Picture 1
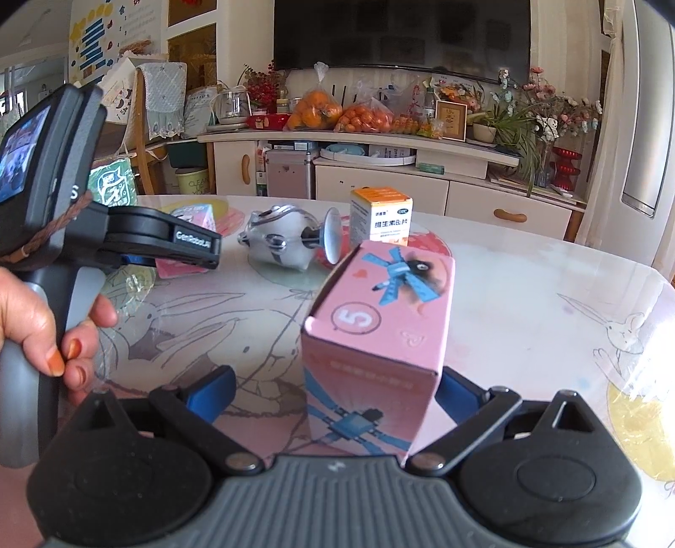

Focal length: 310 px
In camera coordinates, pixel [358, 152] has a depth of 1.163 m.
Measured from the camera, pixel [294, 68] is 1.179 m away.
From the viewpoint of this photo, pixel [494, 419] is 0.067 m away.
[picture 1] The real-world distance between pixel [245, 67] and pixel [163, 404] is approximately 1.732 m.
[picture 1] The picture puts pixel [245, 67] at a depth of 1.255 m.
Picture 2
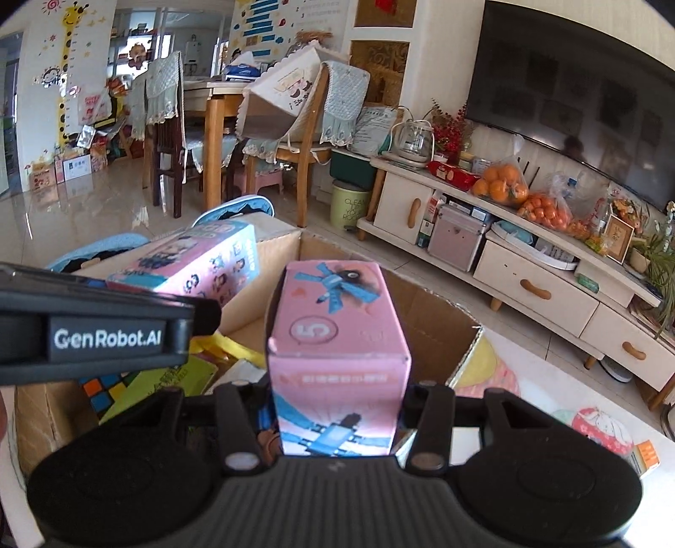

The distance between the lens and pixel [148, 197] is 1.625 m.
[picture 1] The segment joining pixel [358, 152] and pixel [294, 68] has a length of 0.565 m.
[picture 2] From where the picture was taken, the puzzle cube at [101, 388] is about 0.162 m away.
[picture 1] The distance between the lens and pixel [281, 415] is 0.139 m.
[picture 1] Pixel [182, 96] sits 1.266 m from the camera.
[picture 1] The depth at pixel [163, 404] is 0.073 m.
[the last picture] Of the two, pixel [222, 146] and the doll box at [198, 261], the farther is pixel [222, 146].
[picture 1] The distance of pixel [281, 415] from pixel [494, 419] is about 0.101 m.
